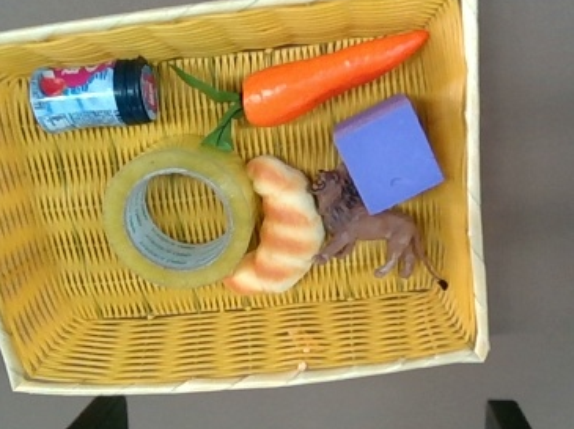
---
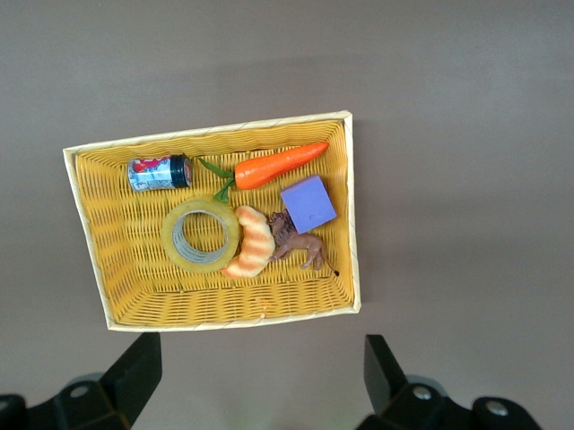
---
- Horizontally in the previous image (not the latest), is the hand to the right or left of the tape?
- right
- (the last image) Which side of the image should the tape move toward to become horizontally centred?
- right
